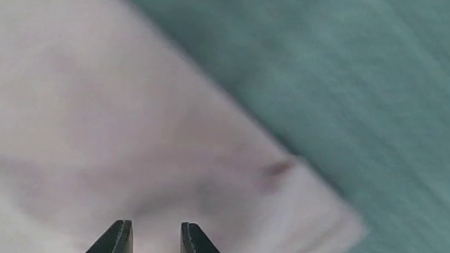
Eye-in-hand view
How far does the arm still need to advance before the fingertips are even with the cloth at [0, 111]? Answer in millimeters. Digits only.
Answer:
38
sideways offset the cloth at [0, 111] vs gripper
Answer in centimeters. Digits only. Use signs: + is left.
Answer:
+5.7
